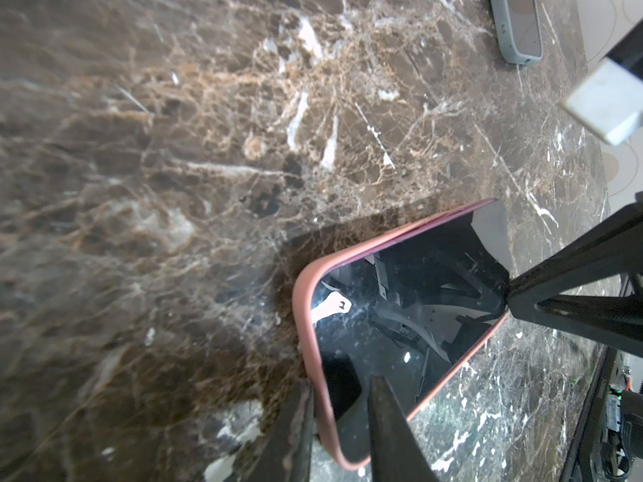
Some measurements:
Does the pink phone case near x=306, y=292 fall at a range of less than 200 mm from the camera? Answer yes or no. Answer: Yes.
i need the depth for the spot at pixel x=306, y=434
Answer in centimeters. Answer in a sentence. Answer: From the viewpoint of this photo, the spot at pixel x=306, y=434 is 7.7 cm away.
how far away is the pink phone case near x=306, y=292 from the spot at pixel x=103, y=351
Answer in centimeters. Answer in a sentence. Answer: The distance separating the spot at pixel x=103, y=351 and the pink phone case near x=306, y=292 is roughly 5.3 cm.
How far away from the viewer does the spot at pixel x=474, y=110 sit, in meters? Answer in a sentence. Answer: From the lens, the spot at pixel x=474, y=110 is about 0.183 m away.
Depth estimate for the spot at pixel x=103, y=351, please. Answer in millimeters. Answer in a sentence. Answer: Measured from the camera, the spot at pixel x=103, y=351 is 72 mm away.
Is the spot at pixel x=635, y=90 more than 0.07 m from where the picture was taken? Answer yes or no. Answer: Yes.
